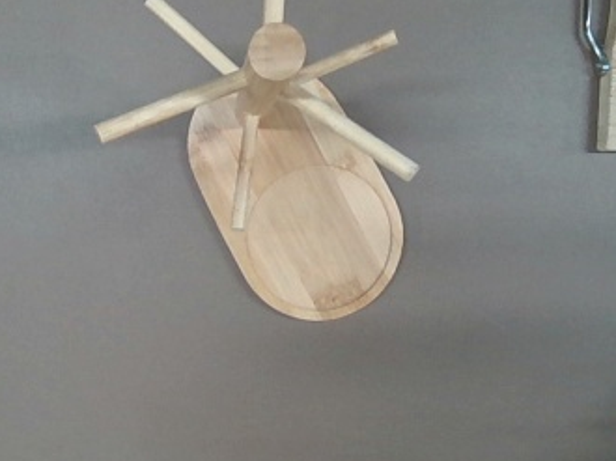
Along the viewing direction, how far away is the point at (x=406, y=45)? Roughly is fine. Say it as you would aloud.
twenty-four inches
How far into the scene is the point at (x=258, y=114), counting from the camera? Roughly is fine. Say it as you would aloud.
eighteen inches
How far away does the point at (x=32, y=260) sit from the point where this was shot? Roughly is fine. Say it as you would aloud.
twenty-three inches
With the point at (x=348, y=127) as zero, what's the depth of the point at (x=490, y=111)? Roughly is fine. Say it as you would aloud.
ten inches
Give the depth of the point at (x=523, y=84) relative to the camera. Roughly is fine. Say it as you would aloud.
twenty-five inches
Compute the depth of the point at (x=387, y=308) in camera coordinates. Roughly is fine. Say it as you would aloud.
twenty-four inches
How far off is the point at (x=406, y=45) from the point at (x=523, y=84)? Roughly is fine. Say it as you would aloud.
four inches
